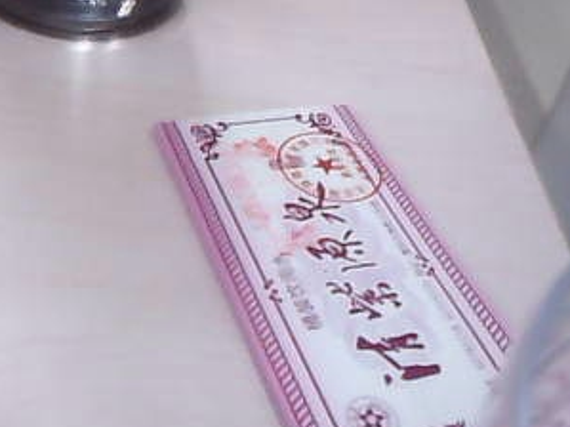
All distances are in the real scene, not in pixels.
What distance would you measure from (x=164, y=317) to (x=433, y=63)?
0.144 m

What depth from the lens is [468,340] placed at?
19.9 centimetres

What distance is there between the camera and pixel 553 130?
326 millimetres

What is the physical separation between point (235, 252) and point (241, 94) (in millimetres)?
69

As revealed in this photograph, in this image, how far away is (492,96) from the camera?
0.281 metres

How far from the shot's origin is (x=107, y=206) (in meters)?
0.212

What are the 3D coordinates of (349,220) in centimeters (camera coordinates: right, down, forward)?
(1.6, 0.2, 22.2)

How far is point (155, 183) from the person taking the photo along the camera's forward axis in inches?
8.72

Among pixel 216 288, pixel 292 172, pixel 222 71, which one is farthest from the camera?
pixel 222 71

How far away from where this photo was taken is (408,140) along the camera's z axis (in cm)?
25.6

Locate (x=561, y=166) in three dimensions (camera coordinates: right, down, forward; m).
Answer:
(0.104, -0.018, 0.336)

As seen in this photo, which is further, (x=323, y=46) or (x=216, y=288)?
(x=323, y=46)

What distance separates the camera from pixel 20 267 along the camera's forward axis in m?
0.192

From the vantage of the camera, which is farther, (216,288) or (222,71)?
(222,71)

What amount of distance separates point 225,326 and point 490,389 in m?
0.059

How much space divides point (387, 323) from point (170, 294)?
5.0cm

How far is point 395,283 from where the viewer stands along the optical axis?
8.22 inches

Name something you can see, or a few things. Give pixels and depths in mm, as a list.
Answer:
- pink-bordered paper slip (328, 271): 207 mm
